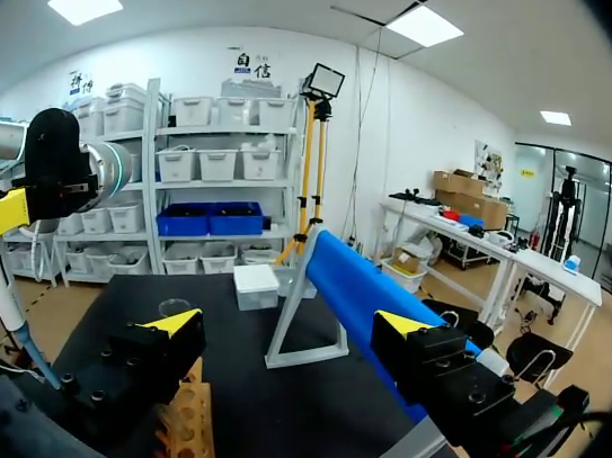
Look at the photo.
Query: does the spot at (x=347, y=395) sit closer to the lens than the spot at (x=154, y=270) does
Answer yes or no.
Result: Yes.
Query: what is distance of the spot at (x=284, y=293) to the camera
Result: 0.59 meters.
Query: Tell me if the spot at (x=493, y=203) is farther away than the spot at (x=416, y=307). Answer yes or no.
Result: Yes.
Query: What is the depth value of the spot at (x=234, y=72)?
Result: 1.90 meters.
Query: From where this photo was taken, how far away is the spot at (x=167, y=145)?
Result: 1.77 meters.
